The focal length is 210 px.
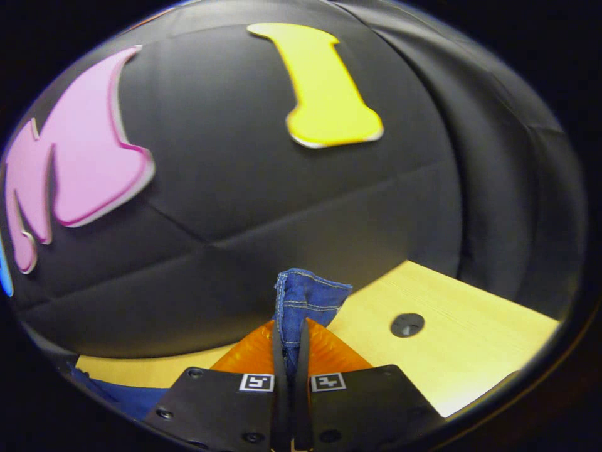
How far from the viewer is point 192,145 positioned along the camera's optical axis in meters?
0.20

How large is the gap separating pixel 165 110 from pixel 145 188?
0.378 ft

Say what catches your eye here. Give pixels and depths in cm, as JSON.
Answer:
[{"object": "round plug", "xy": [407, 324], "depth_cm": 30.6}]

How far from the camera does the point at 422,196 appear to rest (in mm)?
394

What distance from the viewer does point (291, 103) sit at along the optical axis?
23.6 centimetres

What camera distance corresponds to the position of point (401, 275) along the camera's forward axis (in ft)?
1.48

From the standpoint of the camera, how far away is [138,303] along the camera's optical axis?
0.21 m

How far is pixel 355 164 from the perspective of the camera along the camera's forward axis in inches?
11.74

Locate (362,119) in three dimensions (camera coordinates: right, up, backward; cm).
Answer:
(10.7, 20.5, -28.8)

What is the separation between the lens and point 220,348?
1.106 ft

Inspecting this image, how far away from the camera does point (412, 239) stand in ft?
1.38

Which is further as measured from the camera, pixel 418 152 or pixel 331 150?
pixel 418 152

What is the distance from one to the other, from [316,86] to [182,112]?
0.20 meters

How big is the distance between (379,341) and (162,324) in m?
0.38

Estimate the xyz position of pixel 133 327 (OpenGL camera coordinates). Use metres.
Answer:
(-0.284, -0.197, -0.210)

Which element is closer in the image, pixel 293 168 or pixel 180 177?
pixel 180 177

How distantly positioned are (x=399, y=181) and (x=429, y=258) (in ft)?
0.97

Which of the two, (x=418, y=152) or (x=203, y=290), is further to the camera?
(x=418, y=152)
